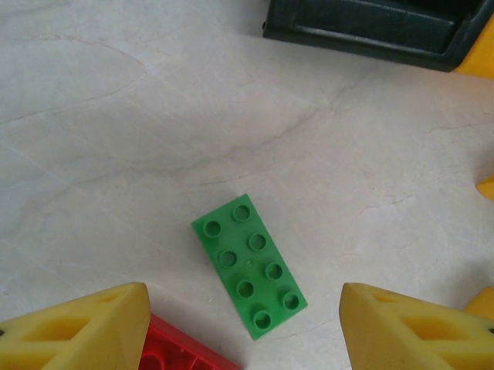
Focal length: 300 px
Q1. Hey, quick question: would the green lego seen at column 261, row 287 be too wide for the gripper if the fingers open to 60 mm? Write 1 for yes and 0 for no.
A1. 0

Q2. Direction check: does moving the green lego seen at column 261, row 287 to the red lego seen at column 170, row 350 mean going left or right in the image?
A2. left

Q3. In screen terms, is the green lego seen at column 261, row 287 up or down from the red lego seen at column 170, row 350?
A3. up

